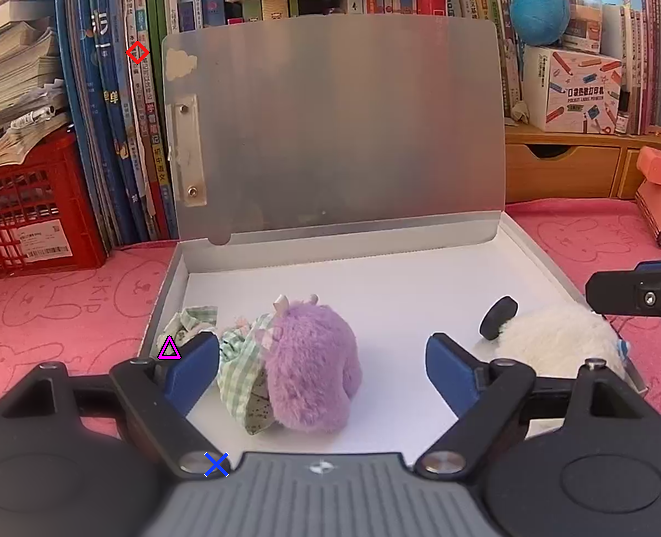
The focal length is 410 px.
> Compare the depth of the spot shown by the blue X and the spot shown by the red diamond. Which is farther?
spot shown by the red diamond
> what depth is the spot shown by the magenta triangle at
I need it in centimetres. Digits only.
24.2
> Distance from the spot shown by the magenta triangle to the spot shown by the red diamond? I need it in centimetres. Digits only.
26.0
